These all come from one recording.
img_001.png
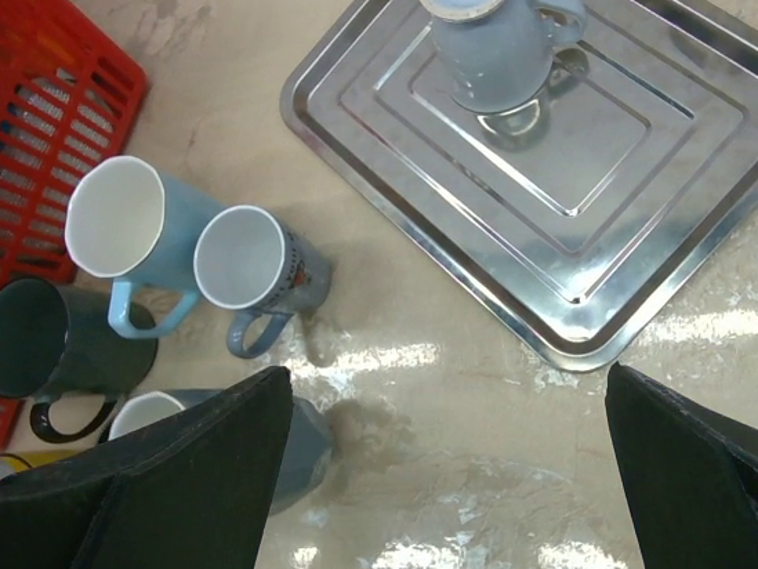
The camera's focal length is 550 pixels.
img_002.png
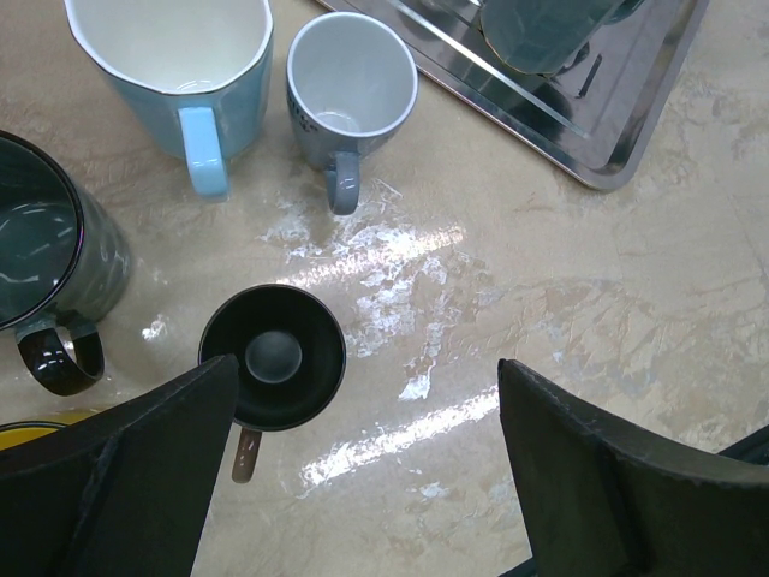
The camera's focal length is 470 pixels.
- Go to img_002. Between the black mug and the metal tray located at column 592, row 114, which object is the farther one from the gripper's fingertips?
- The metal tray.
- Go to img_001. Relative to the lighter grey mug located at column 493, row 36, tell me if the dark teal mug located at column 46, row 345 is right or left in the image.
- Left.
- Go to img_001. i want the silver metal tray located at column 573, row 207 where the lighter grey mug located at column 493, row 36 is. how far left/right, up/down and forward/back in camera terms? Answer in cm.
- Left by 5.9 cm, up by 10.1 cm, back by 4.1 cm.
